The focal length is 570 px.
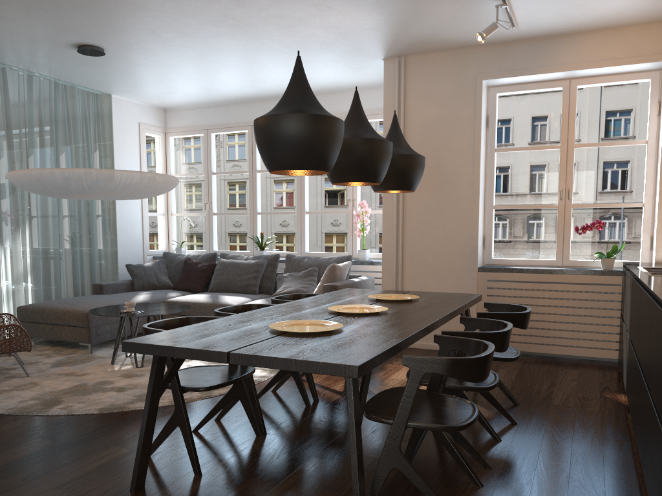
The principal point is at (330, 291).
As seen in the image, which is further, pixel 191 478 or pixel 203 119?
pixel 203 119

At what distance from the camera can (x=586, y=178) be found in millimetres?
50736

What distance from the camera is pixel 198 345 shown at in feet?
7.71

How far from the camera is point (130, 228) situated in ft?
23.9

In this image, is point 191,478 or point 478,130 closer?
point 191,478

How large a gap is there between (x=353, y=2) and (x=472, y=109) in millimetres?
1605

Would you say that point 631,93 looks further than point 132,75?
Yes

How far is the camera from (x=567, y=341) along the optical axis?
5.03m

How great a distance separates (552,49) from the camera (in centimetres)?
487

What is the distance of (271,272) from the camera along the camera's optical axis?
21.5 ft

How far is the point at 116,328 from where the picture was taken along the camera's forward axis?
5591mm

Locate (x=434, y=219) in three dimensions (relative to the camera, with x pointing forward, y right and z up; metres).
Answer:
(5.43, 0.98, 0.68)

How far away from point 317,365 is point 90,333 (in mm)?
3928

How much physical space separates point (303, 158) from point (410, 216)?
3190 millimetres

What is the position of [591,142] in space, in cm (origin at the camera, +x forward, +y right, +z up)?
(5046, 2297, 1312)

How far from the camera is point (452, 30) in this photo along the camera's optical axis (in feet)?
15.4

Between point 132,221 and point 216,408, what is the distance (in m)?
4.75

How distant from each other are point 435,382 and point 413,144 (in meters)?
3.34

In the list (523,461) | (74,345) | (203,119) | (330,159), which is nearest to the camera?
(330,159)

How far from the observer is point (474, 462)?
2.84 meters

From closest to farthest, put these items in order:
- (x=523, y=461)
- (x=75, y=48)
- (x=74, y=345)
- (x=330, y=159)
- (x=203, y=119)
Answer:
1. (x=330, y=159)
2. (x=523, y=461)
3. (x=75, y=48)
4. (x=74, y=345)
5. (x=203, y=119)

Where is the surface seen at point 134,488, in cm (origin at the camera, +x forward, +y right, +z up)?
(252, -87, -87)

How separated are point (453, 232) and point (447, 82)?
1376mm
